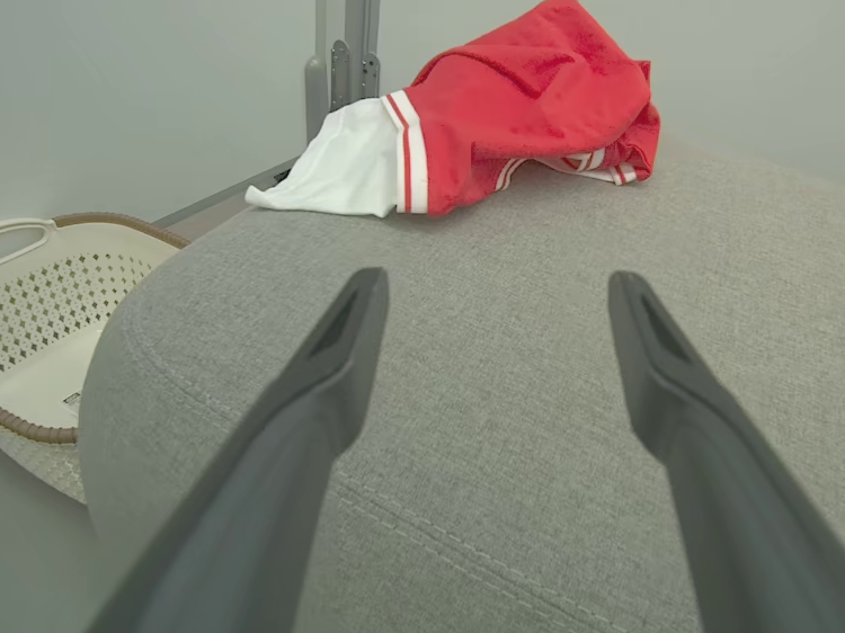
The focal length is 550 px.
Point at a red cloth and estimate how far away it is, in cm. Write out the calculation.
Position in the image: (533, 94)
Edge pixels: (397, 123), (648, 81)
Apparent size = √((648 - 397)² + (123 - 81)²) = 254 px
Actual size ≈ 18.7 cm
Distance = focal length · actual size / apparent size = 550 · 18.7 / 254 = 40.5 cm
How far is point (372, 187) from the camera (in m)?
0.341
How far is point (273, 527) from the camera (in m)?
0.064
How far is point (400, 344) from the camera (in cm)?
26.5
